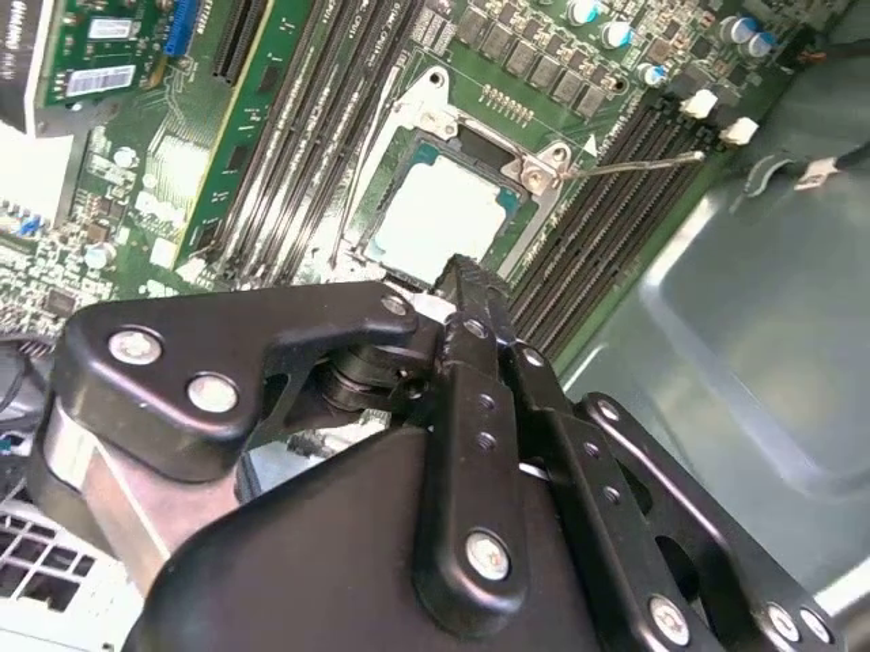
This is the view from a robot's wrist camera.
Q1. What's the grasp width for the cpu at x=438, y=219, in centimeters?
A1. Just about 4.3 cm.

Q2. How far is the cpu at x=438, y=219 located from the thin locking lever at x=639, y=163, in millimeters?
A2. approx 83 mm

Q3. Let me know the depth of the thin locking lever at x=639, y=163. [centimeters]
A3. I'd say 21.3 cm.

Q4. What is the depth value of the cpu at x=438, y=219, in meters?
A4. Somewhere near 0.217 m.

